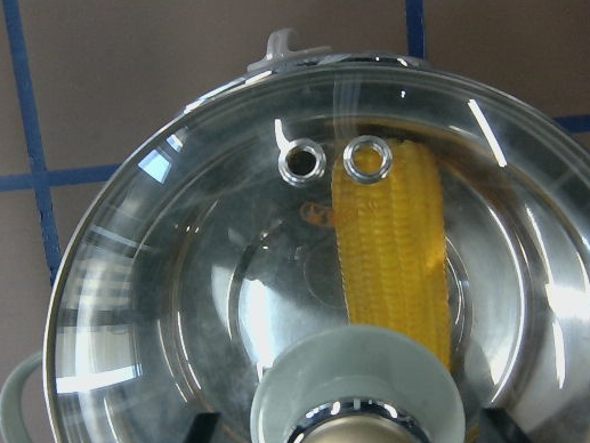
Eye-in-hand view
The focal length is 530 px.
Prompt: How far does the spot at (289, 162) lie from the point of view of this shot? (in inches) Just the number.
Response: 8.7

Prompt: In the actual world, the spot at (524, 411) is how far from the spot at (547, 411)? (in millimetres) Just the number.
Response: 13

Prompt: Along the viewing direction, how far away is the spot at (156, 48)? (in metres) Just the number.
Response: 0.320

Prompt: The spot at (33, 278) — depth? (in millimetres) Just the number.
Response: 350

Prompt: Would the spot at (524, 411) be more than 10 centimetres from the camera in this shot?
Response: yep

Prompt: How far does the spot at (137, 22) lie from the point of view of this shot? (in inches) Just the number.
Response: 12.6

